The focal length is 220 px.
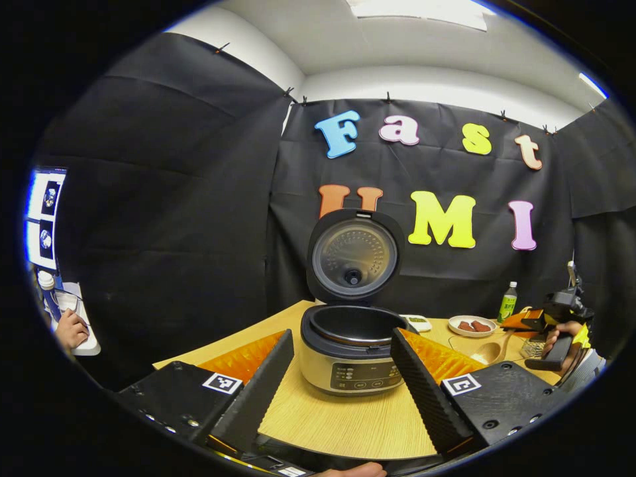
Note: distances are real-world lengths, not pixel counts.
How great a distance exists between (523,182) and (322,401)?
1.325 metres

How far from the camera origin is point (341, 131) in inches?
41.21

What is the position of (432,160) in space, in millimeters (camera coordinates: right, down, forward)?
(566, -458, 890)

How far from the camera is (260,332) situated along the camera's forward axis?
53.4 cm

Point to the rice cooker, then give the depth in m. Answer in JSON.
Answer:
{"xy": [350, 358], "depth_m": 0.258}

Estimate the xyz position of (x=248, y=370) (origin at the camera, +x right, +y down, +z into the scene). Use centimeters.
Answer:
(-4.0, 7.7, 8.6)

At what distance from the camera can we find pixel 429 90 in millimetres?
936

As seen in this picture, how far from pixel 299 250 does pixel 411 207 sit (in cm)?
60.0

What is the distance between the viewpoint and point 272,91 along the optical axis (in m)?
0.939

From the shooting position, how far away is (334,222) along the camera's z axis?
1.500 ft

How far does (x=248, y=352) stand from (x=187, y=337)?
2.920 ft

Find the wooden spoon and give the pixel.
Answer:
[489,350]

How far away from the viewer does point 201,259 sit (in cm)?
78.9

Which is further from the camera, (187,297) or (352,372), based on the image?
(187,297)

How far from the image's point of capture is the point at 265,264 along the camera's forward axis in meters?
1.088

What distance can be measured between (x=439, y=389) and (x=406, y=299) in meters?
0.942

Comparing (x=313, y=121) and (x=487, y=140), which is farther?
(x=313, y=121)

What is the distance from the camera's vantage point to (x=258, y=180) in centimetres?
100.6

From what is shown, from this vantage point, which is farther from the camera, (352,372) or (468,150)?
(468,150)
